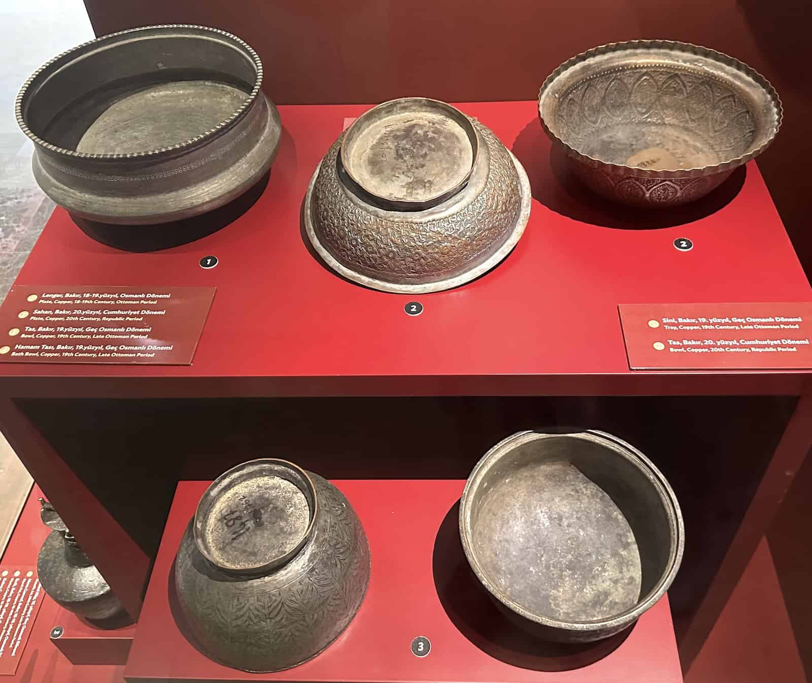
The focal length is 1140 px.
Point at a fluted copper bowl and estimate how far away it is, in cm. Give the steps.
Location: (657, 118)
Endpoints: (541, 116), (779, 121)
Size in the image = sqrt((779 - 541)**2 + (121 - 116)**2) = 238 px
Actual size ~ 23.0 cm
Depth = focal length * actual size / size in the image = 1140 * 23.0 / 238 = 110.2 cm
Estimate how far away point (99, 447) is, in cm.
111.0
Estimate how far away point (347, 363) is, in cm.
95.5
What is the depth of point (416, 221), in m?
0.959
